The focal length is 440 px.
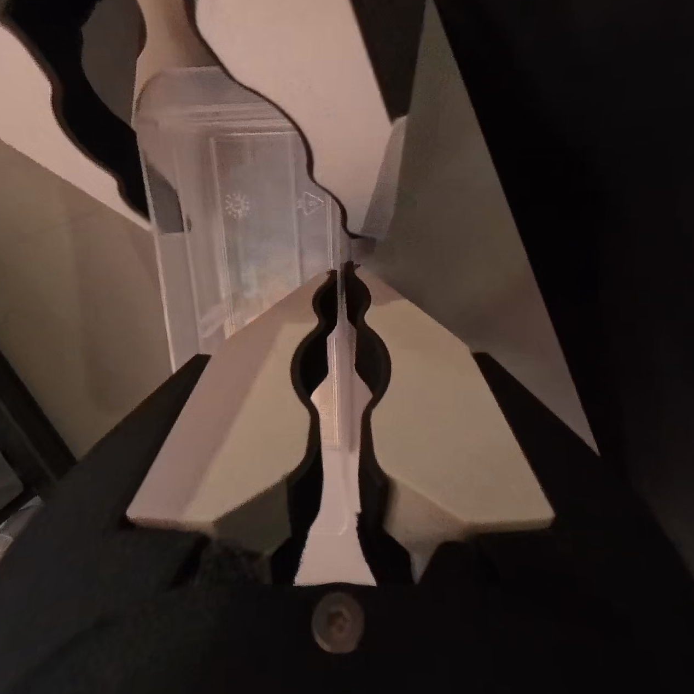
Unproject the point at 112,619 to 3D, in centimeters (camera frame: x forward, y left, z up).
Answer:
(5.2, 2.7, -3.0)

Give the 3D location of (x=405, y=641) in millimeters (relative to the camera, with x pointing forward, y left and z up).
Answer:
(50, -6, -31)

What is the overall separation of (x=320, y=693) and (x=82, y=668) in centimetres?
2.5

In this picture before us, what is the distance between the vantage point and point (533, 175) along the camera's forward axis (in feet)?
0.478

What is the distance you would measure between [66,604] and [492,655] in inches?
1.98

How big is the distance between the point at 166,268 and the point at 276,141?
0.189 feet

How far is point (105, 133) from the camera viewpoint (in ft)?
0.345

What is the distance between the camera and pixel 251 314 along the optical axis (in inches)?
6.82

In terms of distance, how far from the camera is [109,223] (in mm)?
175

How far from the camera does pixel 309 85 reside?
0.075m

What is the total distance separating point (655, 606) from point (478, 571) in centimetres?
2.1

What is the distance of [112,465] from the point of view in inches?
2.85

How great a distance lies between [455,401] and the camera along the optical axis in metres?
0.084

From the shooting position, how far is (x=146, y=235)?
0.174m

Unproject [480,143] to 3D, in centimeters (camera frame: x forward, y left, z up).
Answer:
(14.0, -4.4, 6.8)

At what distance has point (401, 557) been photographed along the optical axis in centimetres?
20.6
